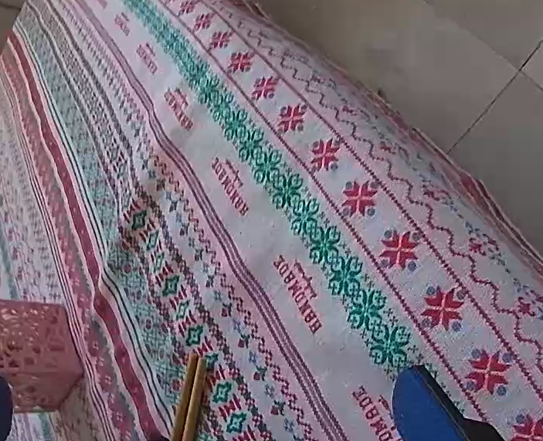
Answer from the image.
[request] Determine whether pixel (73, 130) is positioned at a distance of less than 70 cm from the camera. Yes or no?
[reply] yes
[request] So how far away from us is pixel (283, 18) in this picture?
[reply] approximately 67.8 cm
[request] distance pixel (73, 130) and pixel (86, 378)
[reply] approximately 21.5 cm
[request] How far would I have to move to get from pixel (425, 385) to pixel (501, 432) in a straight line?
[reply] approximately 6.8 cm
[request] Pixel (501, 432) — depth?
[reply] approximately 14.0 cm
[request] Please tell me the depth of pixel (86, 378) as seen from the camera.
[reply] approximately 32.0 cm
